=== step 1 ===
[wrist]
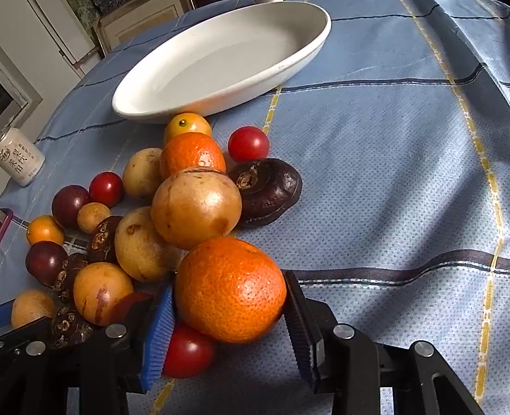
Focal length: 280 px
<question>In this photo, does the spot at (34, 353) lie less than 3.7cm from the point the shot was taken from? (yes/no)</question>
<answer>No</answer>
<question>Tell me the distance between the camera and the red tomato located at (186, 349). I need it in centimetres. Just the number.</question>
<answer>10.7</answer>
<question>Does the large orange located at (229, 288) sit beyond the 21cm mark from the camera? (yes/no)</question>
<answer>No</answer>
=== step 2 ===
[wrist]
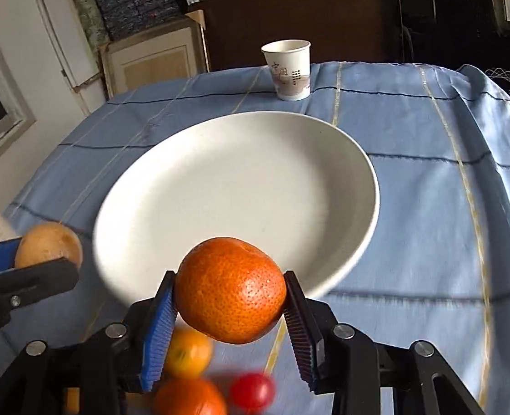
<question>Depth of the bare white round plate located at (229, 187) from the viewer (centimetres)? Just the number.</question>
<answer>28.7</answer>
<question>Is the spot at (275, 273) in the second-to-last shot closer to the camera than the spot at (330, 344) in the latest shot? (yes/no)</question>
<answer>No</answer>
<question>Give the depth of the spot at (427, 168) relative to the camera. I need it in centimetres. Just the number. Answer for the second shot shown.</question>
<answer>25.7</answer>
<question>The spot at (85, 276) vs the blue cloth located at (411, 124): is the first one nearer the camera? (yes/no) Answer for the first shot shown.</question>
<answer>Yes</answer>
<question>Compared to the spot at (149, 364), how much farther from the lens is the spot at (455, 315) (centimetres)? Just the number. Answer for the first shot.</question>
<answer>2.6</answer>
